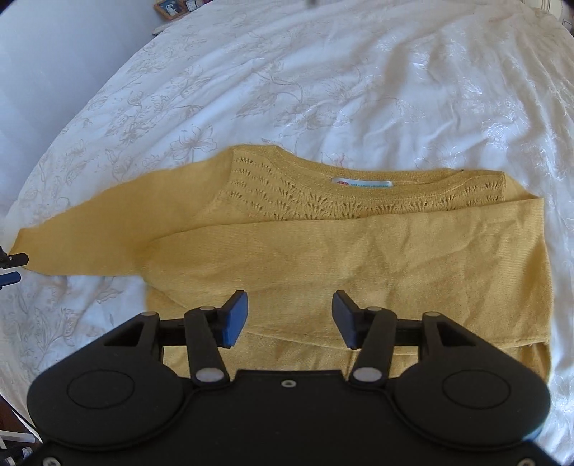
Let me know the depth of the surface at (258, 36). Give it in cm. ~47.5 cm
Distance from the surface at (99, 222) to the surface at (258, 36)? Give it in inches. ~19.7 in
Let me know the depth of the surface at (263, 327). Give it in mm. ~218 mm
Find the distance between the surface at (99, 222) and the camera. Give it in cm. ~31.1 cm
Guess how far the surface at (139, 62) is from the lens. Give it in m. ~0.548 m
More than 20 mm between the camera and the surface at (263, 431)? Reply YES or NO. YES
